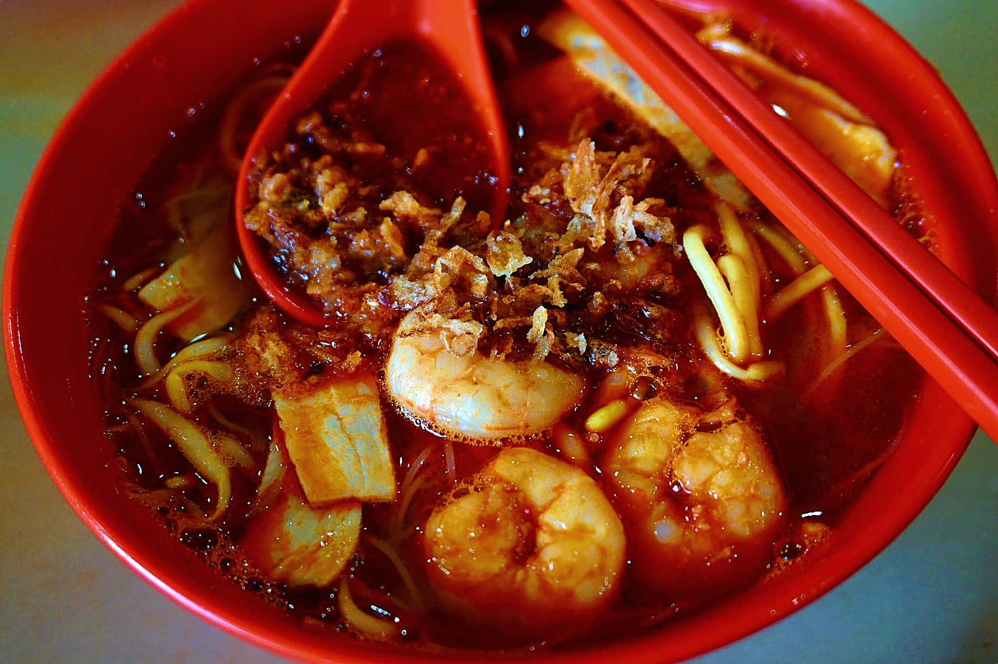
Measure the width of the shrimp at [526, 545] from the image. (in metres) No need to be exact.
0.04 m.

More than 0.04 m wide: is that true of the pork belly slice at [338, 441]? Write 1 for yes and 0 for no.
0

